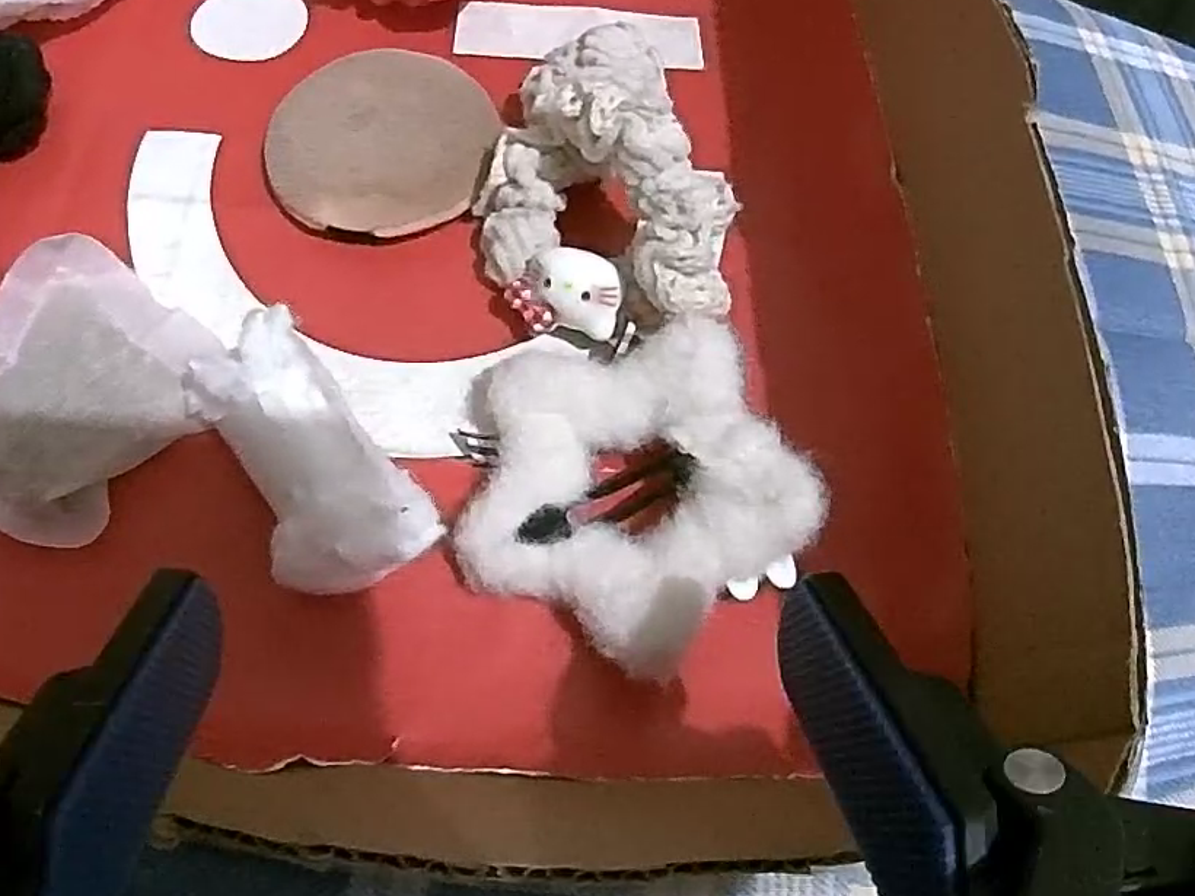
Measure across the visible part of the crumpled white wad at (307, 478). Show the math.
Actual span ≈ 4.3 cm
Opposite edges: (225, 368), (382, 578)
Span in the image = √((382 − 225)² + (578 − 368)²) = 262 px
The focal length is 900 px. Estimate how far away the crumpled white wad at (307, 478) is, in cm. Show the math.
Depth = focal length × actual span ÷ span in the image = 900 × 4.3 ÷ 262 = 14.8 cm
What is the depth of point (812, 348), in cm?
17.5
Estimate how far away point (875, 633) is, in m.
0.09
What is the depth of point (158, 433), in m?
0.16
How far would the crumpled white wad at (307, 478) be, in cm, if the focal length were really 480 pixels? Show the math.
Depth = focal length × actual span ÷ span in the image = 480 × 4.3 ÷ 262 = 7.9 cm
